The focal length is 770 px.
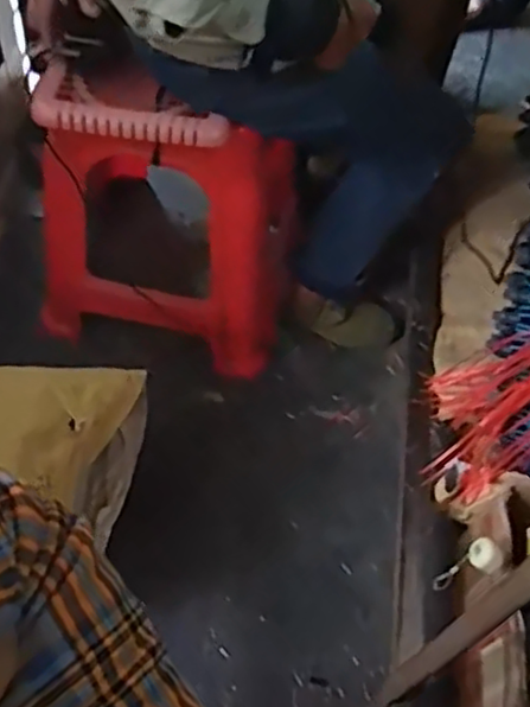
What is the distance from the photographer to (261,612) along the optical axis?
1079 millimetres

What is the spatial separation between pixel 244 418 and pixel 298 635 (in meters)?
0.33

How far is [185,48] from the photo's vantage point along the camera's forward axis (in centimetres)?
83.7

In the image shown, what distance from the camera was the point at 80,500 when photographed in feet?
3.03

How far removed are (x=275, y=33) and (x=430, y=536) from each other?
720 mm

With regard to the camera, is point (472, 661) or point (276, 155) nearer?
point (472, 661)

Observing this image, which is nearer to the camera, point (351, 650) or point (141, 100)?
point (141, 100)

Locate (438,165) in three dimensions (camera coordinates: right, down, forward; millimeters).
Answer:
(230, -250, 1038)

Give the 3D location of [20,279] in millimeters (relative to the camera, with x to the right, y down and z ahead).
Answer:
(-453, -137, 1403)

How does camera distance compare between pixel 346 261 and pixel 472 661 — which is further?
pixel 346 261

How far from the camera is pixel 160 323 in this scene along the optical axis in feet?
3.87

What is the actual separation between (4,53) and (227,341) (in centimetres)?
81.0

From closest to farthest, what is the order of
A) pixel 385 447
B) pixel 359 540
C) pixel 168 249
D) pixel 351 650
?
pixel 351 650 < pixel 359 540 < pixel 385 447 < pixel 168 249

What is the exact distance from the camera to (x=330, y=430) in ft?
4.23

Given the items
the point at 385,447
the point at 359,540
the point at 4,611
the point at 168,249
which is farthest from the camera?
the point at 168,249

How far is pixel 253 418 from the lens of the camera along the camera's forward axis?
120.5 centimetres

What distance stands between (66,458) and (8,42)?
1001mm

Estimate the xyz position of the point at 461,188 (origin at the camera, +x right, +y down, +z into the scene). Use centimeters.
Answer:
(34.9, -29.4, 138.7)

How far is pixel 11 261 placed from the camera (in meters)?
1.41

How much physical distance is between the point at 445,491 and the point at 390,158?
1.501 ft

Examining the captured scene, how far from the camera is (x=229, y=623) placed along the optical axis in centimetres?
106.0

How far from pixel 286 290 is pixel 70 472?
1.748 ft

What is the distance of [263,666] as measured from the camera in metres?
1.03
